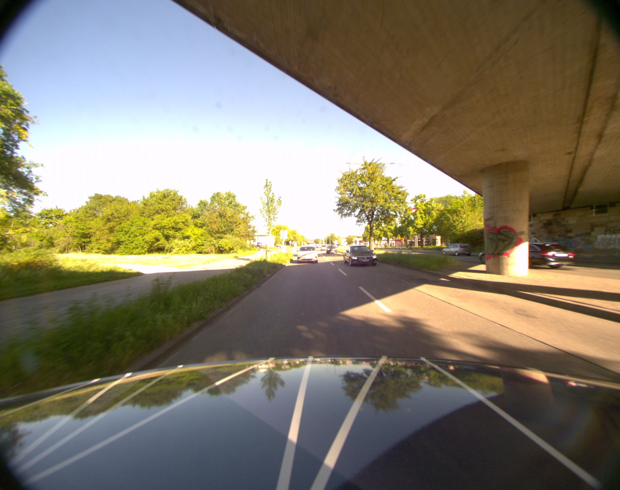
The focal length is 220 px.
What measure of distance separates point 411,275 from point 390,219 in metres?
16.2

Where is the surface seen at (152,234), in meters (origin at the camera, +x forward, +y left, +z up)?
(32.18, 23.45, 1.95)

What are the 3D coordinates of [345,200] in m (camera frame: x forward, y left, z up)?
(23.41, -3.75, 5.02)

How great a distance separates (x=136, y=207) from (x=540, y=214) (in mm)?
58508

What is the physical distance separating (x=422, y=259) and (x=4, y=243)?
21.4 metres

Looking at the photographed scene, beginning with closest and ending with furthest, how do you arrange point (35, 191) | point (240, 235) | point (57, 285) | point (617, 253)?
point (57, 285) → point (35, 191) → point (617, 253) → point (240, 235)

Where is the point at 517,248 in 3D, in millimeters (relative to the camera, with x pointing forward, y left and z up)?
(8128, -7711, -58)

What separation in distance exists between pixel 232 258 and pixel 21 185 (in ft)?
50.2

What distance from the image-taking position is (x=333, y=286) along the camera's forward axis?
8724 millimetres

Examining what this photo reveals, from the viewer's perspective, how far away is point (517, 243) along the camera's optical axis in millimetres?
8090

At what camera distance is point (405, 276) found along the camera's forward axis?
1046 cm

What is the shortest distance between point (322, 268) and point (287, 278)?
4.67 m

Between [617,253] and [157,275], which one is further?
[617,253]

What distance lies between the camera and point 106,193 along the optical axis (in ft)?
152

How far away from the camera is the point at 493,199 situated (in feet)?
28.0

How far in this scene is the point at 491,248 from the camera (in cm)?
867

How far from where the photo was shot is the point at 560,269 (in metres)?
10.5

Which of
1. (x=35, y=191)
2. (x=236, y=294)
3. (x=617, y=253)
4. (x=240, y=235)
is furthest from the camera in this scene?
(x=240, y=235)

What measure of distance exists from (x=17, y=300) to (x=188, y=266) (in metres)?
9.22

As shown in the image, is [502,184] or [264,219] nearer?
[502,184]

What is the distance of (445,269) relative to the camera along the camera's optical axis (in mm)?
11152

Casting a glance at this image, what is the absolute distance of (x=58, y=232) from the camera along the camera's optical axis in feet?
159

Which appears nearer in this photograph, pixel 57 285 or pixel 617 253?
pixel 57 285
